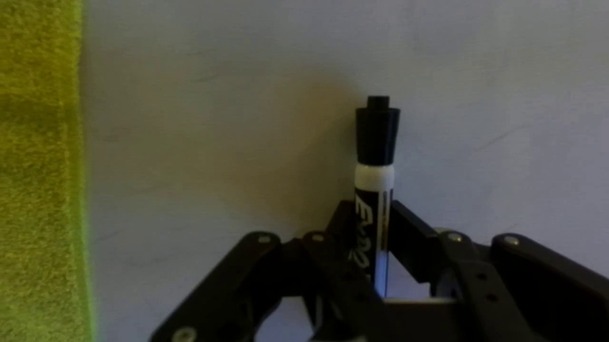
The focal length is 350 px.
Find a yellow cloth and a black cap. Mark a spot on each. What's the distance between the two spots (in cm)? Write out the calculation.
Yellow cloth: pixel (45, 305), depth ~ 17.1 cm
Black cap: pixel (377, 118), depth ~ 13.7 cm
Difference across the image ~ 17.8 cm
Depth difference = 17.1 - 13.7 = 3.4 cm
Total distance = sqrt(difference across the image**2 + depth difference**2) = sqrt(17.8**2 + 3.4**2) = 18.1 cm
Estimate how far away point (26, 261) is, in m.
0.164
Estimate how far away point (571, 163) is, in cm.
16.9
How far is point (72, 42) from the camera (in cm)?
14.2
